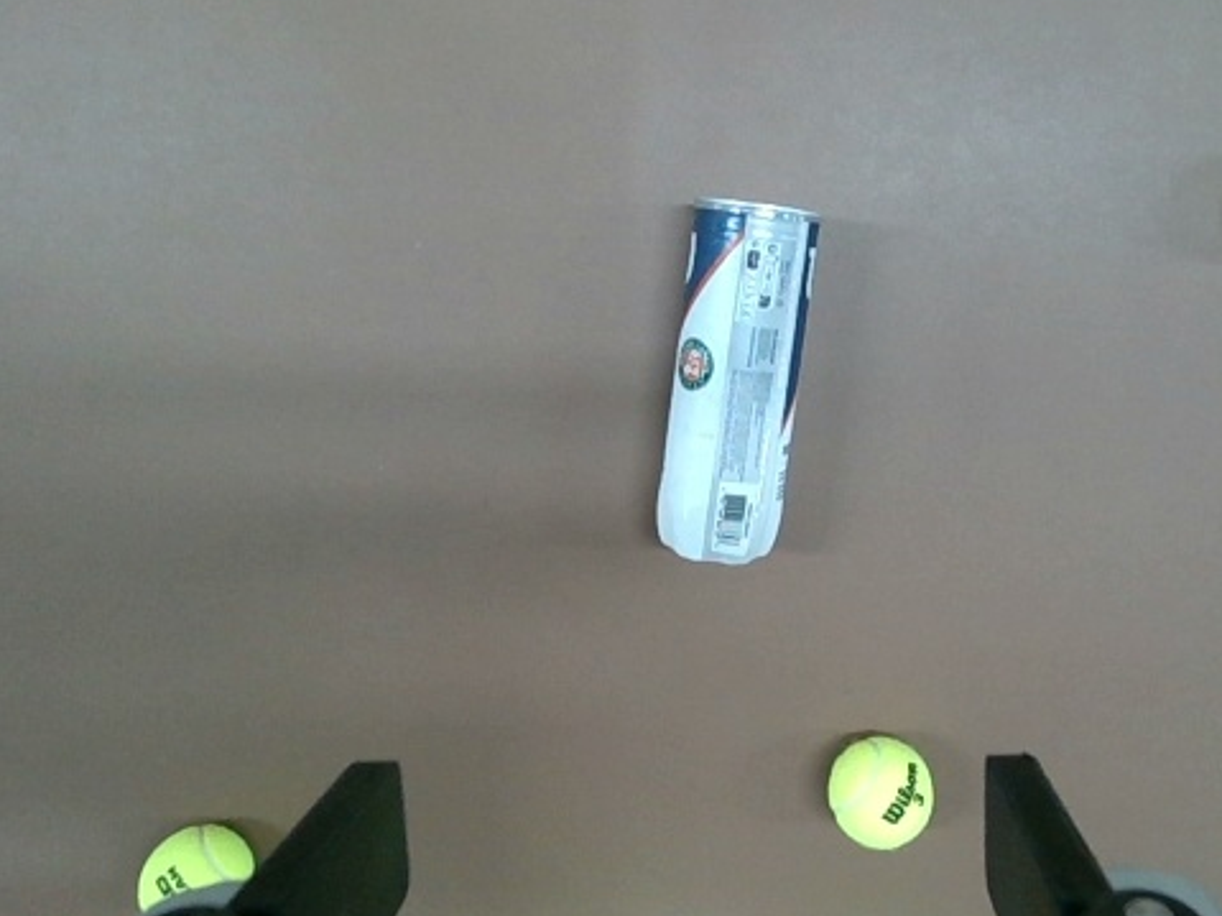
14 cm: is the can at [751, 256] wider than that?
No
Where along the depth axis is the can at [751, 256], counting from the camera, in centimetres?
54.5 cm
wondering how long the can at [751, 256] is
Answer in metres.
0.205 m
